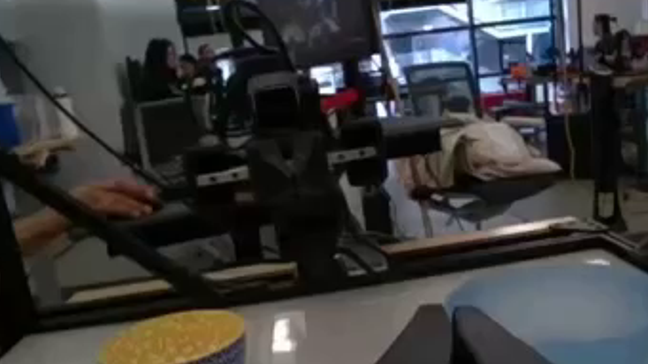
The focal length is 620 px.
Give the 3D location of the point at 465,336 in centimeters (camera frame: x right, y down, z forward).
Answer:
(2.1, 2.3, 8.9)

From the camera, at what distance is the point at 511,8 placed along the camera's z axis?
4817 mm

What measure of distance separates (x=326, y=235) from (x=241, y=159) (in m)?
0.176

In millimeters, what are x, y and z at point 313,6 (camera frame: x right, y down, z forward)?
(-18, -361, 1315)

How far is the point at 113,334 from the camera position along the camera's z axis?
0.721 meters

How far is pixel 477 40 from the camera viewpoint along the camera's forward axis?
4.768 m

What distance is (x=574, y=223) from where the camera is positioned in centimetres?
85.2

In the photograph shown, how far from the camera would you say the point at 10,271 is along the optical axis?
736 millimetres

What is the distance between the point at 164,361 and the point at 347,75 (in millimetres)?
846

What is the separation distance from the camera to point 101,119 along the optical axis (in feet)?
14.663

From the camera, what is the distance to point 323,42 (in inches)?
50.90

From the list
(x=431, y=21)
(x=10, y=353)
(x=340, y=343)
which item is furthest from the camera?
(x=431, y=21)

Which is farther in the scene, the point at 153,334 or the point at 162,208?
the point at 162,208

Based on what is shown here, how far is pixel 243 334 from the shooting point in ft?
1.682

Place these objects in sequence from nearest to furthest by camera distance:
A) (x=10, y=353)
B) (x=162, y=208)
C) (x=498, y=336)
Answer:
1. (x=498, y=336)
2. (x=10, y=353)
3. (x=162, y=208)

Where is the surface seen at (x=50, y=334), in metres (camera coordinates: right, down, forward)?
(-0.319, 0.180, 0.746)

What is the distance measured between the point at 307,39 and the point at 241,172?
2.592 feet

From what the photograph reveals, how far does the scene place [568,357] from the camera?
386 millimetres

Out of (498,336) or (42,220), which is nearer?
(498,336)

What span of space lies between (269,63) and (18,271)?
38.4 cm

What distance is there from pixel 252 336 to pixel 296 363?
0.093m

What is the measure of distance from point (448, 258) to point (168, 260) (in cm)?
35.6

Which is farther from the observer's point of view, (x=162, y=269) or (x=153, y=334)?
(x=162, y=269)
